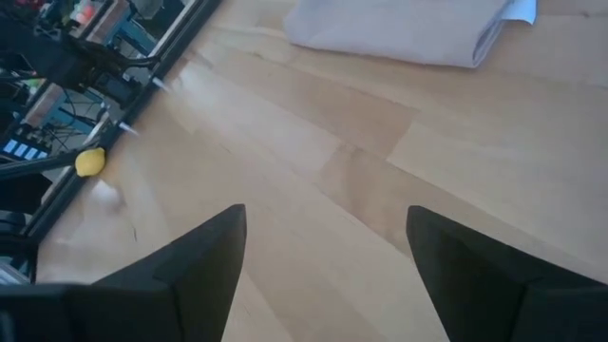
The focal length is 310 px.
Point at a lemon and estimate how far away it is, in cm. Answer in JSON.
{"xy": [90, 161], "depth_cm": 57.0}
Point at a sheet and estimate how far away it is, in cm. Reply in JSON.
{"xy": [399, 24], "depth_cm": 27.7}
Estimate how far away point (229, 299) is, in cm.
8.8
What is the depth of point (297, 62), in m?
0.365
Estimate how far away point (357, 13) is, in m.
0.322
